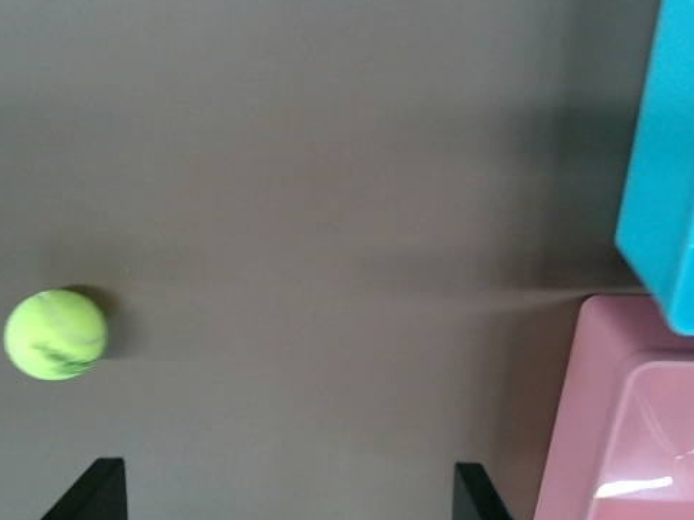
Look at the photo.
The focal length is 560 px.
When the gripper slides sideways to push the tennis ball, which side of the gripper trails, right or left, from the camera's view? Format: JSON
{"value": "right"}
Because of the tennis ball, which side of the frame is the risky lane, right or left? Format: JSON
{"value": "left"}
